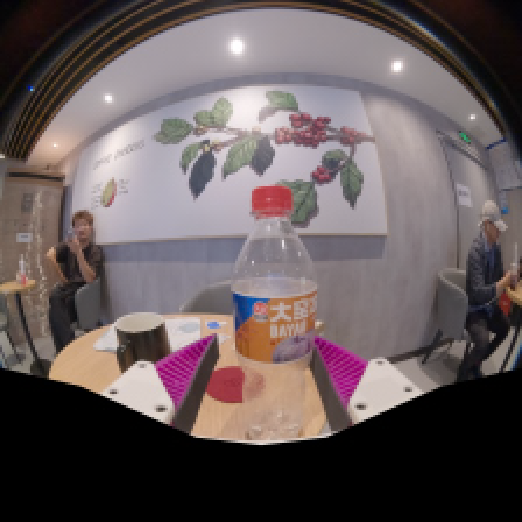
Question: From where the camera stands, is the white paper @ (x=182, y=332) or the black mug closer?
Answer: black mug

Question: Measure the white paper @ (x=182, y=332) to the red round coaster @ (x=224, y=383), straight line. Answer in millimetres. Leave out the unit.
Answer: 224

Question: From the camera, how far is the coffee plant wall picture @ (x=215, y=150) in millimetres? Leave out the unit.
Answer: 1231

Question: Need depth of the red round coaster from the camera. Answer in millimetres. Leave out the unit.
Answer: 262

